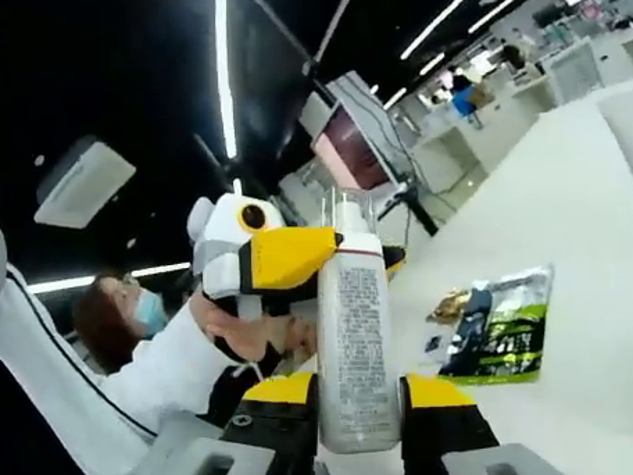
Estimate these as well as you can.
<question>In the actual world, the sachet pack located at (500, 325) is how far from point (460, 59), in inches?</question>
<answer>217.0 in</answer>
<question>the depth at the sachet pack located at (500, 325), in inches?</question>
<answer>10.2 in</answer>
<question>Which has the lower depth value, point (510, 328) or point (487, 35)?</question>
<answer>Point (510, 328)</answer>
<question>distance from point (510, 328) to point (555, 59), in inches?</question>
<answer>65.1 in</answer>
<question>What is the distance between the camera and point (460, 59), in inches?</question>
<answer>159.5 in</answer>
